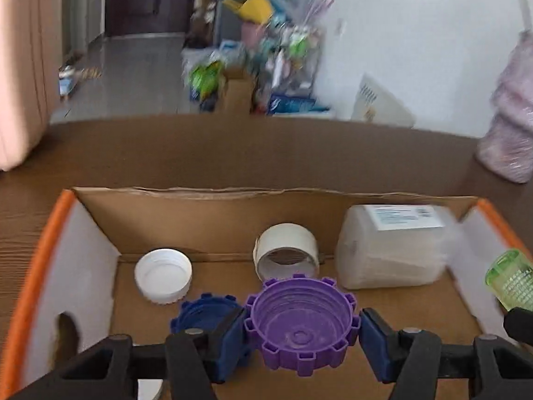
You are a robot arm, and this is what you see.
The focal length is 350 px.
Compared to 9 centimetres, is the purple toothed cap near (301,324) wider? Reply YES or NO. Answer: NO
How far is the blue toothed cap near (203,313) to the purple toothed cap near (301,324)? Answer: 8.3 centimetres
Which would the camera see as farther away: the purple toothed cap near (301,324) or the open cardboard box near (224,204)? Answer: The open cardboard box
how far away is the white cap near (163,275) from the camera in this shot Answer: 21.7 centimetres
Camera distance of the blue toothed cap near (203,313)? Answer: 19.8 centimetres
